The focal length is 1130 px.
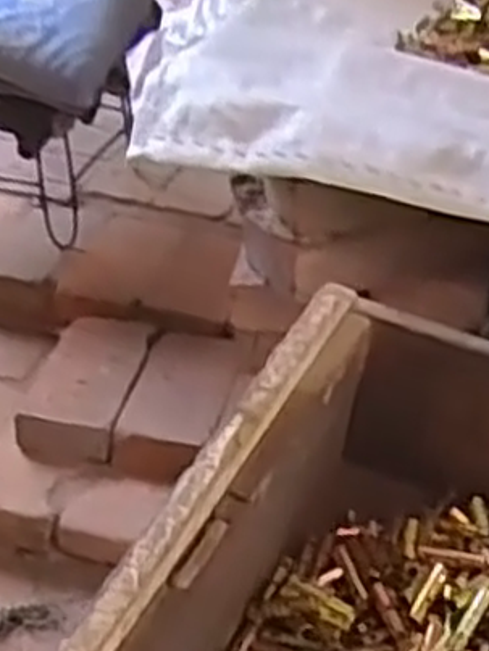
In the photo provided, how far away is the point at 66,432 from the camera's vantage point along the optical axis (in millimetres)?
1233

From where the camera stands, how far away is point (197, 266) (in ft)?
5.135

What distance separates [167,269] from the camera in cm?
154.8

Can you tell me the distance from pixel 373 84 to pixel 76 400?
54.1 centimetres

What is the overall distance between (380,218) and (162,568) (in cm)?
54.8

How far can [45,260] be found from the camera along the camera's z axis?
1.484m

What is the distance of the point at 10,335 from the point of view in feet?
4.787

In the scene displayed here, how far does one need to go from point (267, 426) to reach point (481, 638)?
0.547 feet

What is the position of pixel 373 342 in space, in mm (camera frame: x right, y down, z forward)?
(76, 11, 668)

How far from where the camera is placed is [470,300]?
38.84 inches

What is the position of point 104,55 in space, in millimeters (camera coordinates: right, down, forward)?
(-156, -297, 1316)

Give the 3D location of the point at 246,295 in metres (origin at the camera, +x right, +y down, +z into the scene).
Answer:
(0.002, -0.025, 1.026)

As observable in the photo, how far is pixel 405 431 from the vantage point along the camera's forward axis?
27.25 inches

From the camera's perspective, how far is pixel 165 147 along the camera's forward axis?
3.005 feet

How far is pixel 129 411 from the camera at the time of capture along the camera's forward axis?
1.242 metres
